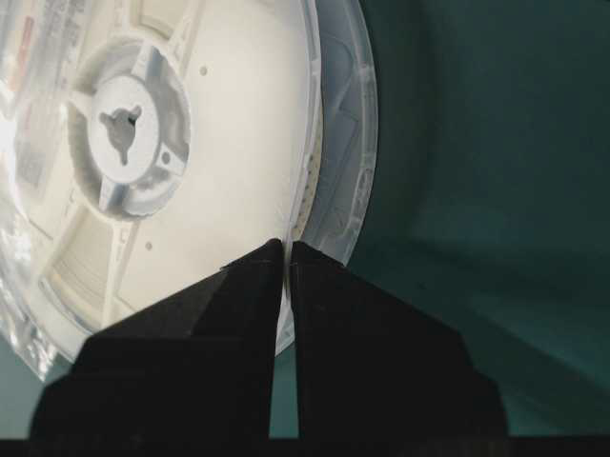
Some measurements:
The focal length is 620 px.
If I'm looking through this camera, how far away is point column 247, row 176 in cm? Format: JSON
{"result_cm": 18.0}
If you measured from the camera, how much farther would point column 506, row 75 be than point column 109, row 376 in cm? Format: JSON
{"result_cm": 5.4}
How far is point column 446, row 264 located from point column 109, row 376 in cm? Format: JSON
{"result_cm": 9.0}
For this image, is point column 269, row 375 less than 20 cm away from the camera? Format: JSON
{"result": true}
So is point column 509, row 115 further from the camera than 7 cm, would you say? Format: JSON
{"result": true}
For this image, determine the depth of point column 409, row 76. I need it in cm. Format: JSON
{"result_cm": 14.9}
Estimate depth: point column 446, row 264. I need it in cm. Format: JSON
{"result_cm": 14.8}
